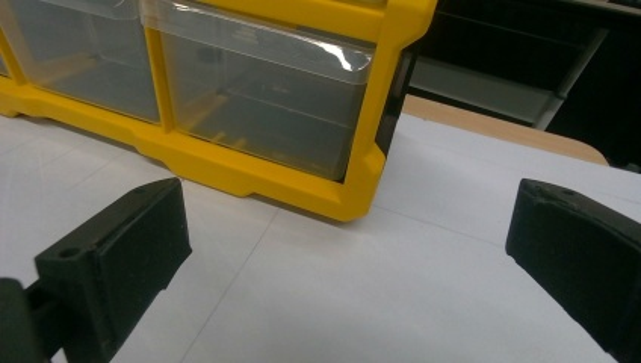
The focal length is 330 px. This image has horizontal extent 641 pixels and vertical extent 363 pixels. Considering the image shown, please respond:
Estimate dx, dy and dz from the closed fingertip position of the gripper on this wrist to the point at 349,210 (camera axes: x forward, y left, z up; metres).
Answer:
(0.071, -0.008, -0.010)

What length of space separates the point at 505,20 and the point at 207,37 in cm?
156.7

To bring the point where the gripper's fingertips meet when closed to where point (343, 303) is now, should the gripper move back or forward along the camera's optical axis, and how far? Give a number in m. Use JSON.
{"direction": "forward", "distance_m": 0.050}

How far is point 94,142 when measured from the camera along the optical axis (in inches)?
9.11

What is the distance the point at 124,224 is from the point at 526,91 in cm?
166.1

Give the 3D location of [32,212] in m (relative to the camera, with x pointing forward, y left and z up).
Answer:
(0.180, 0.158, -0.017)

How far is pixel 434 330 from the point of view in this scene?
158 millimetres

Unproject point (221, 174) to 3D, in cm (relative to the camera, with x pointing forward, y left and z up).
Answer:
(20.0, 6.0, 0.4)

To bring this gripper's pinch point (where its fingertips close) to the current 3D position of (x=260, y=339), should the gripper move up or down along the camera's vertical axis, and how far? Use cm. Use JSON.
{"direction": "down", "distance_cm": 6.3}

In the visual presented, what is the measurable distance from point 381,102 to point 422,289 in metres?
0.101

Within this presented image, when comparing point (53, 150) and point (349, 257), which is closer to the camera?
point (349, 257)

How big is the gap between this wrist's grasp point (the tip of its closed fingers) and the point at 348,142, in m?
0.068

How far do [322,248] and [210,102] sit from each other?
10.5 cm

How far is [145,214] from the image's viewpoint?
0.069m

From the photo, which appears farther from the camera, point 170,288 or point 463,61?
point 463,61

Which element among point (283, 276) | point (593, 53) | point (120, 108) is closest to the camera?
point (283, 276)

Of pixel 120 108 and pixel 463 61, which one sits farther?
pixel 463 61

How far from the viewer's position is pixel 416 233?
20.5 cm

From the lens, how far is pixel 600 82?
1.225 m

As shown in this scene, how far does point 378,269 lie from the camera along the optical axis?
18.0 cm

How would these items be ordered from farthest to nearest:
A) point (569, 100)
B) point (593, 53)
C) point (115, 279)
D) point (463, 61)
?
1. point (463, 61)
2. point (569, 100)
3. point (593, 53)
4. point (115, 279)

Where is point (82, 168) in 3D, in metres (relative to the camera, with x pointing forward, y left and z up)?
(0.211, 0.154, 0.008)

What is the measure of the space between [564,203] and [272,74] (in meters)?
0.133

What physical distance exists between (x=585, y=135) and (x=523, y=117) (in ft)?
0.778

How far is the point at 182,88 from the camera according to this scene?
18.8cm

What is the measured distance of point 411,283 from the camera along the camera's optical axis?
17.6 centimetres

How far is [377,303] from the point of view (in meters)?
0.165
